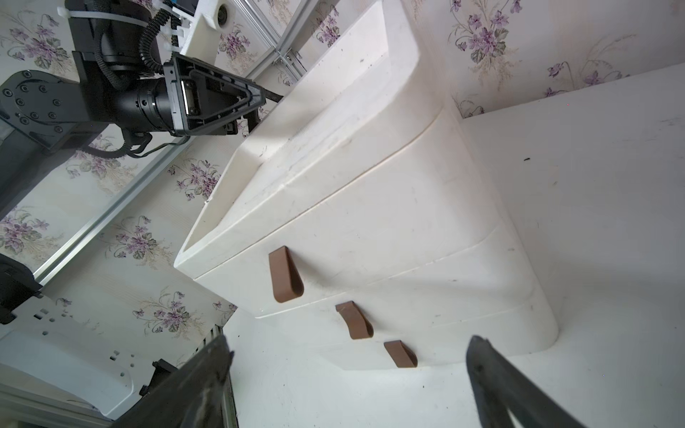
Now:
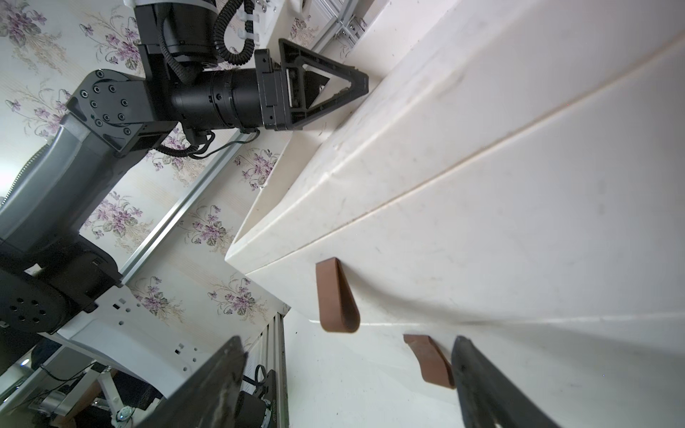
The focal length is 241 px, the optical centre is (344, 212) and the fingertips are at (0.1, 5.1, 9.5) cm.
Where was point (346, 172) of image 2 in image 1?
[295, 183]
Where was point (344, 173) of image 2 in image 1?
[294, 184]
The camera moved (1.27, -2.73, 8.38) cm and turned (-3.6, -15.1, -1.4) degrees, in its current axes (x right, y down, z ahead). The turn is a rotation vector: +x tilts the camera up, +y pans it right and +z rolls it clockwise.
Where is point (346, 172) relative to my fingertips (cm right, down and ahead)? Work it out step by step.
Match in image 1: (295, 183)
Lens distortion: small, but non-square pixels can throw off triangulation
Depth ≈ 8.1 cm
Right of the camera = (x − centre x) × depth / focal length = (346 − 344) × 8.1 / 241 = 0.1 cm
Down from the camera = (y − centre y) × depth / focal length = (172 − 212) × 8.1 / 241 = -1.3 cm
From the fingertips = (right, down, depth) − fingertips = (0.1, -1.3, 8.1) − (0.1, 5.1, 9.5) = (0.0, -6.4, -1.4) cm
Between the fingers? no
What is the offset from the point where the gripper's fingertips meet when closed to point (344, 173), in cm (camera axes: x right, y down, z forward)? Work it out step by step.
Match in image 1: (294, 184)
Lens distortion: small, but non-square pixels can throw off triangulation
Depth ≈ 8.1 cm
Right of the camera = (x − centre x) × depth / focal length = (344 − 344) × 8.1 / 241 = 0.0 cm
Down from the camera = (y − centre y) × depth / focal length = (173 − 212) × 8.1 / 241 = -1.3 cm
From the fingertips = (right, down, depth) − fingertips = (0.0, -1.3, 8.1) − (0.1, 5.1, 9.5) = (-0.1, -6.4, -1.4) cm
Between the fingers? no
